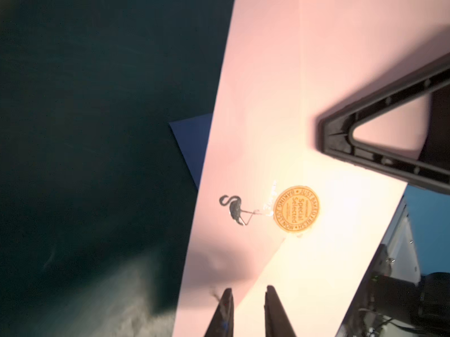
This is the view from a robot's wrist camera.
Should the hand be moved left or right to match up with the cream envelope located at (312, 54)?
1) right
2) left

1

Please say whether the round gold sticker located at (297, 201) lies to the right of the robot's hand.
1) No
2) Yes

2

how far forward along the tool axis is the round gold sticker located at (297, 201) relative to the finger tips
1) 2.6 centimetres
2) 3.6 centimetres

1

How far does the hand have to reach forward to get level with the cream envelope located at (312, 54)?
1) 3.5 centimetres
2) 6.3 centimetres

1

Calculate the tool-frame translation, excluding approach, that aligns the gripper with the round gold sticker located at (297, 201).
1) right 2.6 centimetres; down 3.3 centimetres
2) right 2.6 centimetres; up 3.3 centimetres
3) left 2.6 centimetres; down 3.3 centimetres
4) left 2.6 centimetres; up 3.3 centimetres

2

